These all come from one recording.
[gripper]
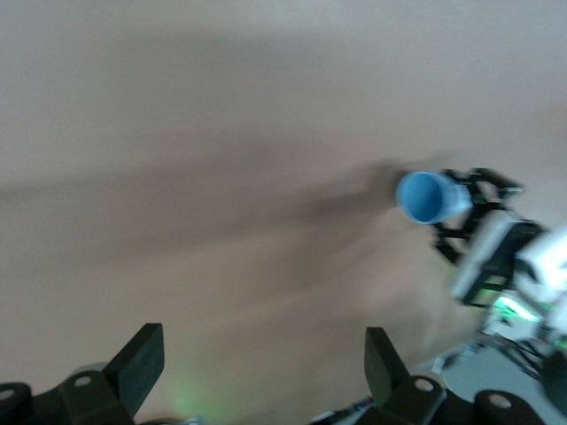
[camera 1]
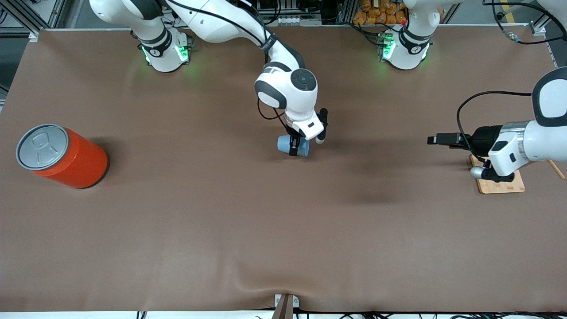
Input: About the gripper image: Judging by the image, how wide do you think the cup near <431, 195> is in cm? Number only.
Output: 10.0
